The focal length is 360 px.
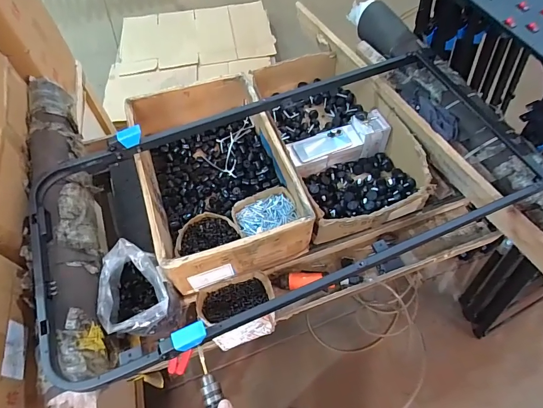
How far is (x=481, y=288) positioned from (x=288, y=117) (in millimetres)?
977

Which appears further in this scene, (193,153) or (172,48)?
(172,48)

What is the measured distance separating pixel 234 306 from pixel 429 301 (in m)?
1.037

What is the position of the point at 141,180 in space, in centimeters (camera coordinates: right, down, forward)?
(-30.1, -5.4, 83.8)

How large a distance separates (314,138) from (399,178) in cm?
26.5

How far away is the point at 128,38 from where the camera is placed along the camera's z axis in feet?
7.881

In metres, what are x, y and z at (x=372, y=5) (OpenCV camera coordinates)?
(0.343, -0.674, 1.214)

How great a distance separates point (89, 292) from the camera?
732 mm

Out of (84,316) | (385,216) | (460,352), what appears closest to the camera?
(84,316)

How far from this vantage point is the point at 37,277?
26.47 inches

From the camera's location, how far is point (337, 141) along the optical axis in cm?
102.2

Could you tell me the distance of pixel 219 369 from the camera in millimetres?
1381

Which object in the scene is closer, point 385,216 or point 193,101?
point 385,216

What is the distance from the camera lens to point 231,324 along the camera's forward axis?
0.616 meters

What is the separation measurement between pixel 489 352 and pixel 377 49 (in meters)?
1.215

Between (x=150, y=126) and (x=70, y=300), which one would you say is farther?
(x=150, y=126)

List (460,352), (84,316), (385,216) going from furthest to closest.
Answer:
1. (460,352)
2. (385,216)
3. (84,316)

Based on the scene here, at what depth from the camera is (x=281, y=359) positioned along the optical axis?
1447mm

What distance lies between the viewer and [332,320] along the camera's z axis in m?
1.447

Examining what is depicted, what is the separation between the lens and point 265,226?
2.930 ft

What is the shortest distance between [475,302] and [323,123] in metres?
0.950

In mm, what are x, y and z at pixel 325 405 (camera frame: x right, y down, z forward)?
(212, 784, 1393)

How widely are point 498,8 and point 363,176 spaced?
50.7cm
